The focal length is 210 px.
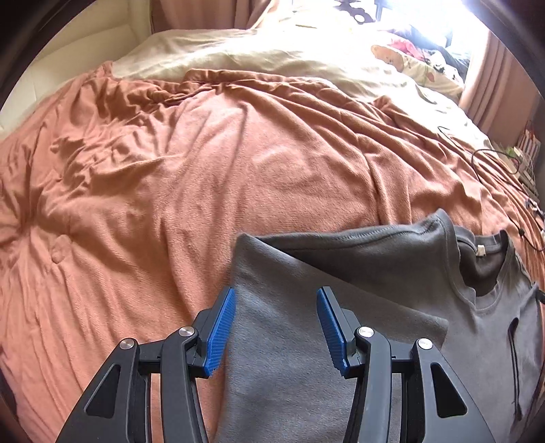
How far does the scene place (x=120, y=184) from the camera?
0.673 ft

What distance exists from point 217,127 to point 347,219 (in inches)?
8.25

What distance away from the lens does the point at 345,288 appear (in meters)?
0.155

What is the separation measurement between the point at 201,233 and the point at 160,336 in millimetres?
98

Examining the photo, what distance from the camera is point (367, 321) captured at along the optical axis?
14.4 cm

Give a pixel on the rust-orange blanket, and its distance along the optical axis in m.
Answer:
(211, 177), 0.206 m

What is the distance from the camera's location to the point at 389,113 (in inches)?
12.60

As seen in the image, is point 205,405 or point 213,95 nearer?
point 205,405

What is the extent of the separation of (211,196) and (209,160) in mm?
51

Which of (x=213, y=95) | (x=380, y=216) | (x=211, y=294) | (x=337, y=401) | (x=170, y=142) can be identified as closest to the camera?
(x=337, y=401)

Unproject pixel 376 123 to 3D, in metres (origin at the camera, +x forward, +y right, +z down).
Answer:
(0.285, 0.173, -0.190)

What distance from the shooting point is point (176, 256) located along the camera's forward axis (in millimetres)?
167

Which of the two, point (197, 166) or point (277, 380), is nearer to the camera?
point (277, 380)

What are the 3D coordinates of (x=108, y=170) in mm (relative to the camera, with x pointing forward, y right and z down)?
(211, -226, -90)

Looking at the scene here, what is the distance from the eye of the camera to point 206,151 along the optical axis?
22.5 centimetres

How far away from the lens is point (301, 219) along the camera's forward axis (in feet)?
0.626

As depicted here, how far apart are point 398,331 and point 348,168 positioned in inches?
6.75

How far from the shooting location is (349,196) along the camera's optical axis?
0.657 ft
